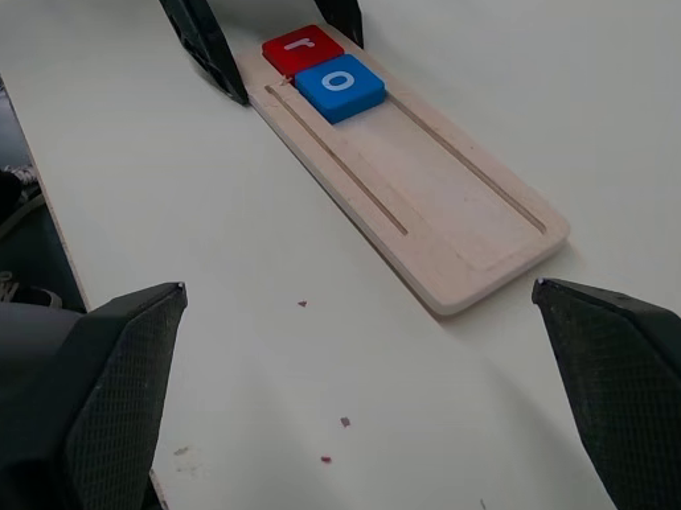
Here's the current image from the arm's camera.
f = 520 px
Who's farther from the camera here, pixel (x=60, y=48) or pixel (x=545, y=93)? pixel (x=60, y=48)
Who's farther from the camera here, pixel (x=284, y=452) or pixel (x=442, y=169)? pixel (x=442, y=169)
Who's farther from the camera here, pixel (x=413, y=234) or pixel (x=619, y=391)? pixel (x=413, y=234)
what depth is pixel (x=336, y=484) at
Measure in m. 0.146
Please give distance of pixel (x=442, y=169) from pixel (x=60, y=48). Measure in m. 0.220
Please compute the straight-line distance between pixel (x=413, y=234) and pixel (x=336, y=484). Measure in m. 0.086
